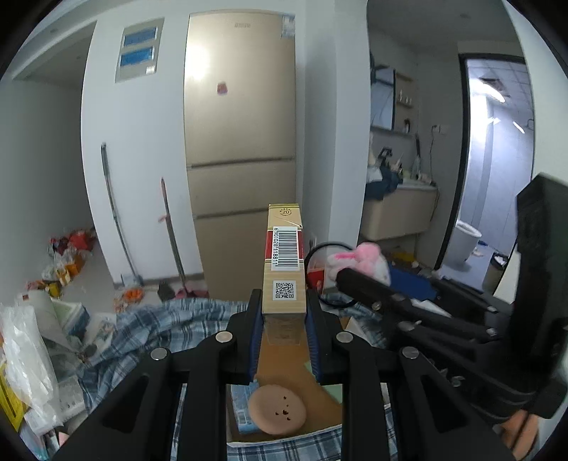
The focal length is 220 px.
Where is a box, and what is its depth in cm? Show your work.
Location: (284, 281)
Opposite edges: (263, 274), (304, 274)
Apparent span = 304 - 263 = 41 px
True span ~ 2.1 cm
Depth = focal length * true span / apparent span = 220 * 2.1 / 41 = 11.3 cm
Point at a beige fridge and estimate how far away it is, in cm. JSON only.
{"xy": [239, 85], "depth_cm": 77.7}
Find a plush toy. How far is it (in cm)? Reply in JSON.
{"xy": [367, 260], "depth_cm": 14.1}
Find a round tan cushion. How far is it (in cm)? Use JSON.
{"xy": [277, 410], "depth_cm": 22.0}
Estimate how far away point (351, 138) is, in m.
1.114
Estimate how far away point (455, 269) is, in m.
1.787
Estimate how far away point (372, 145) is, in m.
1.595
